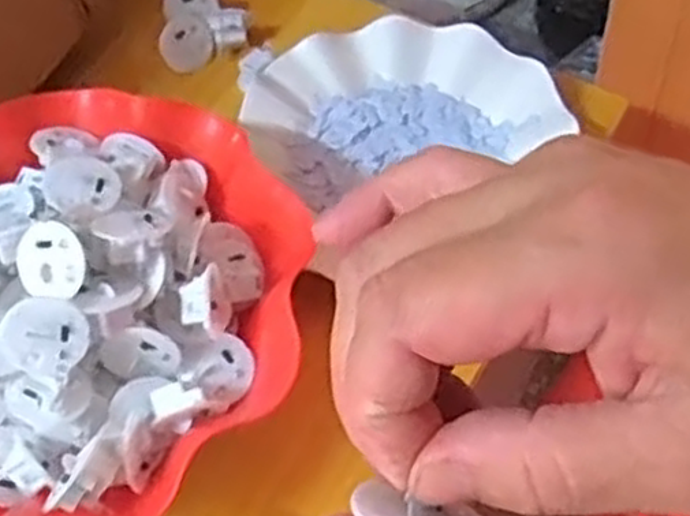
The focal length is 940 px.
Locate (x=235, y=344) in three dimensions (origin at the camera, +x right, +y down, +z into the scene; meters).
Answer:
(-0.048, 0.039, 0.424)

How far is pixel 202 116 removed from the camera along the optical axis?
478 millimetres

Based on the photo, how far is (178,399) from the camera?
1.302ft

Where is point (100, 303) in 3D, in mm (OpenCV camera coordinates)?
(-98, 19, 391)

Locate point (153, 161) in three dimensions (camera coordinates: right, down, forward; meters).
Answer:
(-0.092, -0.047, 0.468)

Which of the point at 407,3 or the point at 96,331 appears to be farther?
the point at 407,3

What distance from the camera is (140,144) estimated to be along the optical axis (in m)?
0.472

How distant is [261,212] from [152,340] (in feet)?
0.282

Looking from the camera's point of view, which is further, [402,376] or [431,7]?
[431,7]

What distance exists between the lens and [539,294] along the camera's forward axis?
0.550 feet

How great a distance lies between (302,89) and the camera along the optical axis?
1.797 ft

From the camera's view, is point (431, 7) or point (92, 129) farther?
point (431, 7)

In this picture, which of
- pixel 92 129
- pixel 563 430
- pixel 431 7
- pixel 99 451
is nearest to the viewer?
pixel 563 430

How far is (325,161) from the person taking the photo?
518 millimetres

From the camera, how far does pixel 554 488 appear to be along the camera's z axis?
179 millimetres

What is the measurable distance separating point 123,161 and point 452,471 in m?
0.317

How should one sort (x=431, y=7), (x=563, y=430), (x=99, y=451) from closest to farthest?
(x=563, y=430) → (x=99, y=451) → (x=431, y=7)

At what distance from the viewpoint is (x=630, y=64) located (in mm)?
737

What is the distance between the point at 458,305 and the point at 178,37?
0.435 metres

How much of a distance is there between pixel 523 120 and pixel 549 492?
0.369 meters

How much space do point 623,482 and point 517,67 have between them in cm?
39.5

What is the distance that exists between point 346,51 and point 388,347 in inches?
15.75

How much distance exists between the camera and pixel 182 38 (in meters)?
0.569
